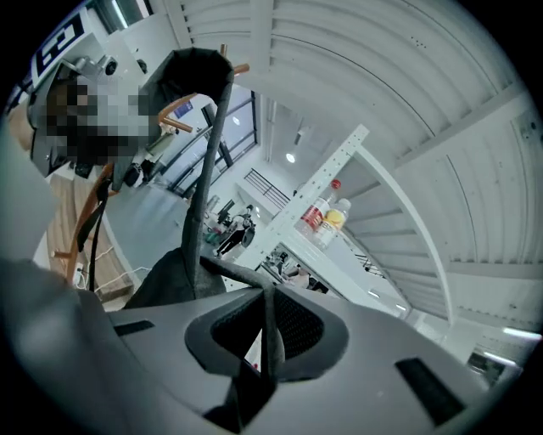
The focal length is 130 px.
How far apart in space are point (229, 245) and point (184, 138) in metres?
3.406

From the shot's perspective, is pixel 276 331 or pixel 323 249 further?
pixel 323 249

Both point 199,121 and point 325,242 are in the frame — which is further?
point 199,121

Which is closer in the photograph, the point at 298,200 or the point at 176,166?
the point at 298,200

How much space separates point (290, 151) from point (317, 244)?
19.345 feet

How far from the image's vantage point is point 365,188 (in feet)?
1.693

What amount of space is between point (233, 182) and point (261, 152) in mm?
2217

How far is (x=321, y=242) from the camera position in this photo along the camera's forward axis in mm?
351

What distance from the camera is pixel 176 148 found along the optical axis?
2992 millimetres

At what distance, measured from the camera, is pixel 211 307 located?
65mm

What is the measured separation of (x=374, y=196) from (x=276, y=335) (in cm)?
66.9

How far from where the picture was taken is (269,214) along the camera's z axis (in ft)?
20.389

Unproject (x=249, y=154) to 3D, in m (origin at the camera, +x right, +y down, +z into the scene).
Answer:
(-1.153, -3.356, 6.031)

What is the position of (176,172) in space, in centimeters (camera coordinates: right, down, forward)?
(-331.7, -165.7, 363.9)

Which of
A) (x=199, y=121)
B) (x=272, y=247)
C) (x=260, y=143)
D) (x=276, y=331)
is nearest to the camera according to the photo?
(x=276, y=331)

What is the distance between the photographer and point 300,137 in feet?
13.577

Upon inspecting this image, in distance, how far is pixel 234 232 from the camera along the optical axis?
2.971 m

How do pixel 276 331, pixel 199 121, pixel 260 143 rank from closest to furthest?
pixel 276 331 < pixel 199 121 < pixel 260 143

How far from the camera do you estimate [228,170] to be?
5.792m

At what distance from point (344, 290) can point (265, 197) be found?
6146 mm

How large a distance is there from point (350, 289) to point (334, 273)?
0.085m

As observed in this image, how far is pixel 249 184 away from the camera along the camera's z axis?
626.0 cm

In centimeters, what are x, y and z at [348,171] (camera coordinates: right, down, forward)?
(34.9, -22.6, 51.9)
